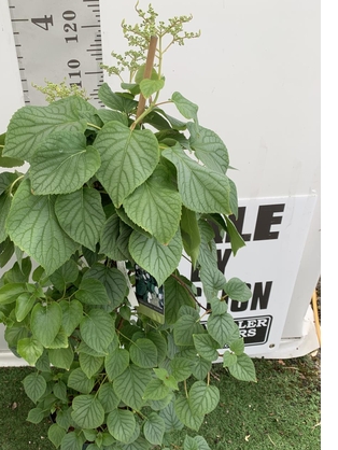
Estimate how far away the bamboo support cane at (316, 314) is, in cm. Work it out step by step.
Edges: (313, 291), (318, 347)
Actual span ≈ 22.1 cm
Span in pixels = sqrt((318 - 313)^2 + (347 - 291)^2) = 56 px
Focal length ≈ 410 px
Distance = focal length * actual span / span in pixels = 410 * 22.1 / 56 = 161.8 cm
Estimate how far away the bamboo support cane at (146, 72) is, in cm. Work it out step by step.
Edges: (154, 35), (138, 117)
Actual span ≈ 13.3 cm
Span in pixels = sqrt((154 - 138)^2 + (117 - 35)^2) = 84 px
Distance = focal length * actual span / span in pixels = 410 * 13.3 / 84 = 64.9 cm
